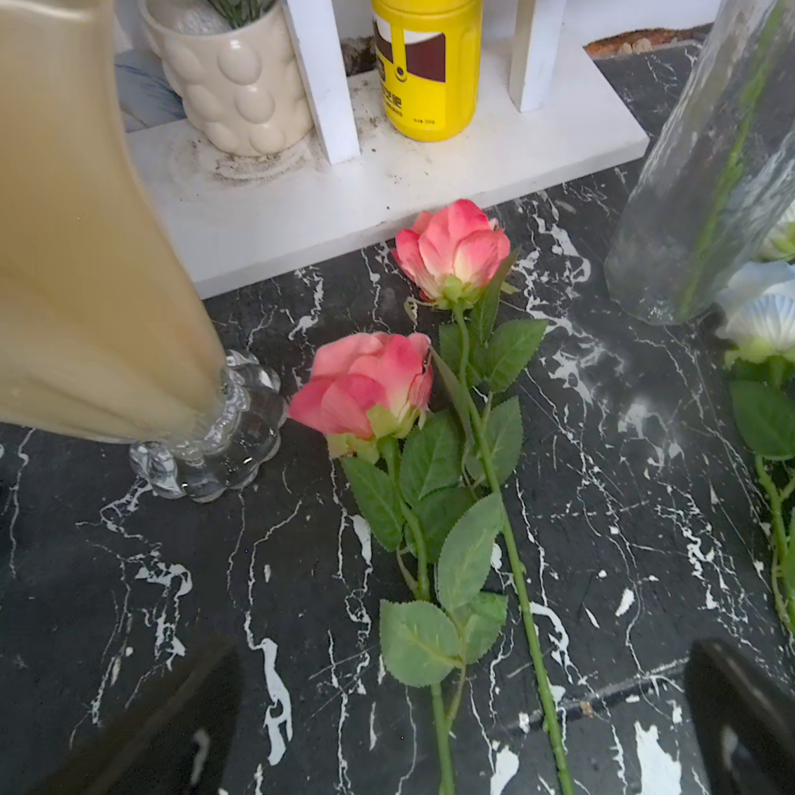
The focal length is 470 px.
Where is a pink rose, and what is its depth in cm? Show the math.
Location: (362, 399)
Edge pixels: (295, 395), (429, 397)
Size in pixels = sqrt((429 - 295)^2 + (397 - 395)^2) = 134 px
Actual size: about 7.4 cm
Depth = focal length * actual size / size in pixels = 470 * 7.4 / 134 = 26.0 cm
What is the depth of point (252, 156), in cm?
35.3
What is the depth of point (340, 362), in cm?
26.1
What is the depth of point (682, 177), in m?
0.244
